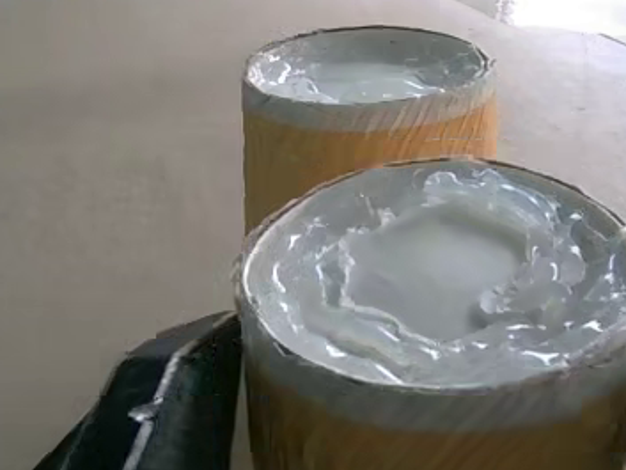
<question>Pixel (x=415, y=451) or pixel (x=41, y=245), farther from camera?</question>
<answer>pixel (x=41, y=245)</answer>
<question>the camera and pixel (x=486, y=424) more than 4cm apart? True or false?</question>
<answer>true</answer>
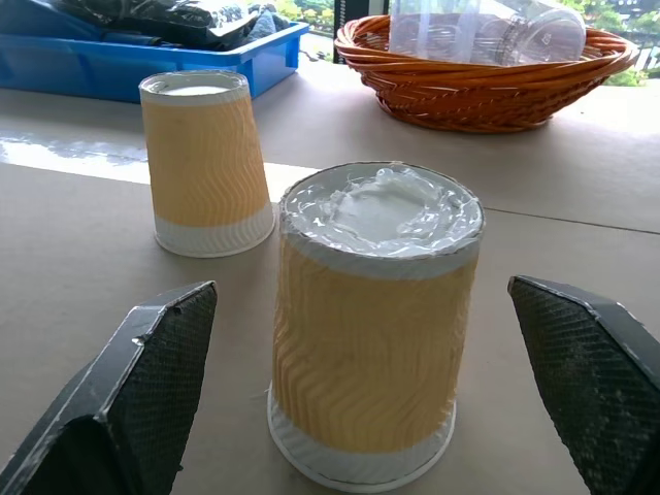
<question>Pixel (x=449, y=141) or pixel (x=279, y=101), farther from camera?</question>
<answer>pixel (x=279, y=101)</answer>
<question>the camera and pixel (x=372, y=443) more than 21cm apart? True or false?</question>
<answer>false</answer>
